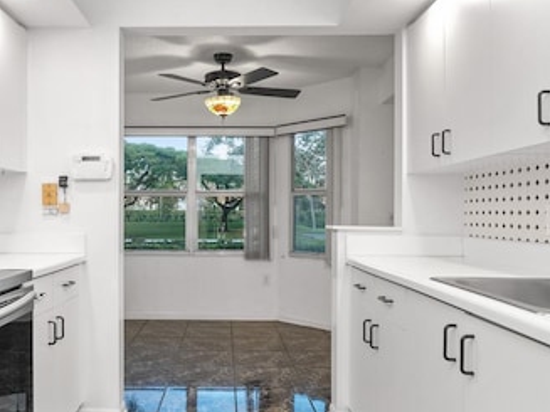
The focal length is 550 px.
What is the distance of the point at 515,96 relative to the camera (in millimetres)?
1981

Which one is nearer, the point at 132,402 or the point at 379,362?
the point at 379,362

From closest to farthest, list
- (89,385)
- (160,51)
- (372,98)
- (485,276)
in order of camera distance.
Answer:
1. (485,276)
2. (89,385)
3. (160,51)
4. (372,98)

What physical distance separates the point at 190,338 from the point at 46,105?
2.79 m

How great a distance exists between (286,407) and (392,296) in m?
1.34

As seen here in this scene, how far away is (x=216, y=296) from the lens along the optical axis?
6124mm

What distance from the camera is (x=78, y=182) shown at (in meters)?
2.95

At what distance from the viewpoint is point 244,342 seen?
4957 millimetres

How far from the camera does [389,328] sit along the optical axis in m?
2.27

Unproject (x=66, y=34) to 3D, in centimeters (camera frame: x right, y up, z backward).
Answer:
(-116, 94, -296)

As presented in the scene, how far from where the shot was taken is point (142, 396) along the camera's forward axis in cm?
333

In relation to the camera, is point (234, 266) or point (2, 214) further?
point (234, 266)

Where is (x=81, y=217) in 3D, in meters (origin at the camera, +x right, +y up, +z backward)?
(-1.08, -0.07, -2.94)

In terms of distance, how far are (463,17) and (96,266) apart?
2139mm

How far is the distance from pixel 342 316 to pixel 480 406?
1.63 meters

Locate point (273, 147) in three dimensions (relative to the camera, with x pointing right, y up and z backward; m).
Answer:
(-0.04, 0.65, -6.20)

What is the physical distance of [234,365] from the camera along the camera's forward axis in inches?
163

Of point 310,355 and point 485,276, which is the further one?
point 310,355

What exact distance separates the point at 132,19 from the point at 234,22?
561 mm

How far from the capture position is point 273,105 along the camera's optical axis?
6092mm

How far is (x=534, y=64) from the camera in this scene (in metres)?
1.87

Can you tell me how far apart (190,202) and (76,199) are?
337cm

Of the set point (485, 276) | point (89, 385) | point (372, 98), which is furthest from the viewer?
point (372, 98)
